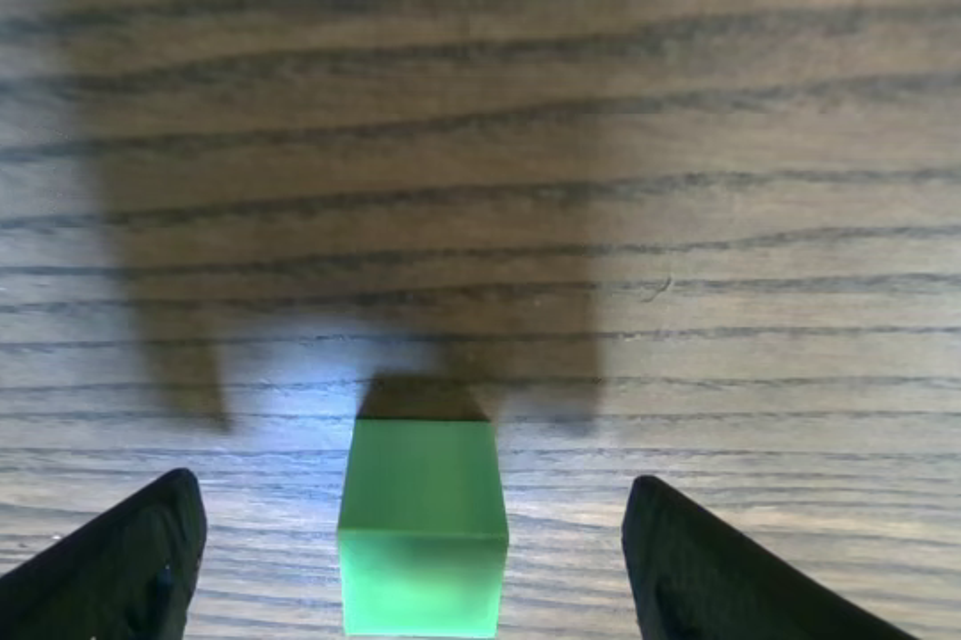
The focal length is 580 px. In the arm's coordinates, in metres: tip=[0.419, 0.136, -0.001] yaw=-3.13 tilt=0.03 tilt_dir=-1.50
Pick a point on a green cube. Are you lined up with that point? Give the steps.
Green cube: pixel (422, 523)
Going straight down, the gripper lands at: (412, 504)
Gap right in the picture ≈ 0.002 m
Gap up in the picture ≈ 0.006 m (measured in the arm's xy plane; from this camera angle, the point appears below the landing spot)
Picture right, in the arm's axes = (cos(yaw), sin(yaw)) = (cos(-3.13), sin(-3.13)) = (-1.000, -0.012)
Picture up, in the arm's axes = (-sin(yaw), cos(yaw)) = (0.012, -1.000)
Move = gap right × picture right + gap up × picture up = 0.002 × (-1.000, -0.012) + 0.006 × (0.012, -1.000) = (-0.002, -0.006) m
New position = tip + move = (0.419, 0.136) + (-0.002, -0.006) = (0.417, 0.130) m
Distance to move = √((-0.002)² + (-0.006)²) = 0.006 m
Lined up (within 0.02 m)? 0.006 < 0.02, so yes
